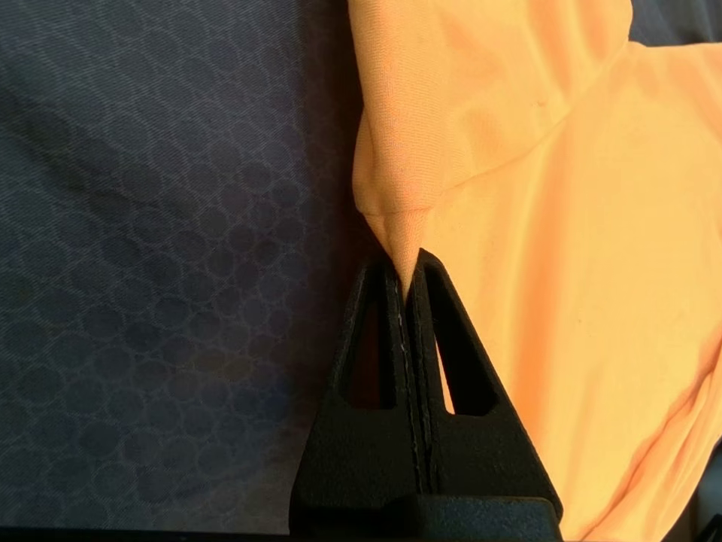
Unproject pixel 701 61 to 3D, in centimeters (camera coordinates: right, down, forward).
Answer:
(19.5, -12.0, 28.5)

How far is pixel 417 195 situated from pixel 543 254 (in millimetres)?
91

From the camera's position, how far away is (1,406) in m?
0.078

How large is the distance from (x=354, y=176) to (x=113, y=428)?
0.247ft

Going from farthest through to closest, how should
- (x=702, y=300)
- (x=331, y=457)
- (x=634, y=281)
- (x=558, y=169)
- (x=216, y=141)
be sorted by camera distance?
(x=702, y=300) > (x=634, y=281) > (x=558, y=169) > (x=216, y=141) > (x=331, y=457)

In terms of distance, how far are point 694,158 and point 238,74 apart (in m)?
0.297

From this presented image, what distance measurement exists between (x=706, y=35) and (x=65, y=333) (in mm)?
398

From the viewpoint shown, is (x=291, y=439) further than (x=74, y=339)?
Yes

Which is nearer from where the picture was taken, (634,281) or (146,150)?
(146,150)

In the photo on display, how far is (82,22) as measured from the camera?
83 millimetres

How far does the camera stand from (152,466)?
0.310 feet

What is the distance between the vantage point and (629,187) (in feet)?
0.794

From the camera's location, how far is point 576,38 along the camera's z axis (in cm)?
18.2

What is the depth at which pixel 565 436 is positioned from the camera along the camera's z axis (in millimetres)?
205

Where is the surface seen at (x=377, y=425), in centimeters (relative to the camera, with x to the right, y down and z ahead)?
(0.3, 2.5, 8.1)

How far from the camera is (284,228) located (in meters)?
0.115

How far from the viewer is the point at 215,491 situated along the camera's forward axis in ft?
0.342

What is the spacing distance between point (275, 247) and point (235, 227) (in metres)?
0.011

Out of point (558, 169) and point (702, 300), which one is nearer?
point (558, 169)

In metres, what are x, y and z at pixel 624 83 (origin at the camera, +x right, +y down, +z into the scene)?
(0.119, -0.085, 0.224)

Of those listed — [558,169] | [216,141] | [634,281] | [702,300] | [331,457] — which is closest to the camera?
[331,457]

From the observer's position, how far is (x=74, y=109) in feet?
0.273

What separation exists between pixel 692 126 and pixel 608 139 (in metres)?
0.110
